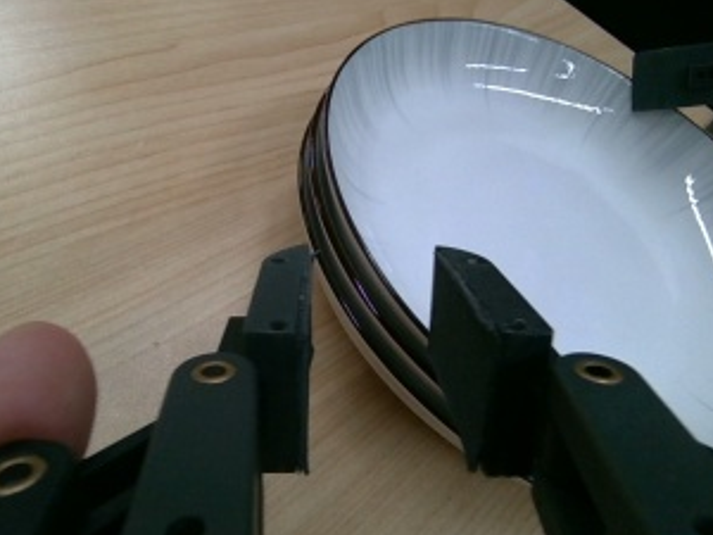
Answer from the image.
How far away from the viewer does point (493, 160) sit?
roughly 21.5 cm
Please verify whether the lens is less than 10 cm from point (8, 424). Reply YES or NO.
YES
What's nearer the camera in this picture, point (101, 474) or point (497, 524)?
point (101, 474)
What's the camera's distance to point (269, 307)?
roughly 7.9 cm
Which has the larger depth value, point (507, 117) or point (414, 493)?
point (507, 117)
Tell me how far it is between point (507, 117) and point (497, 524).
roughly 15.7 cm
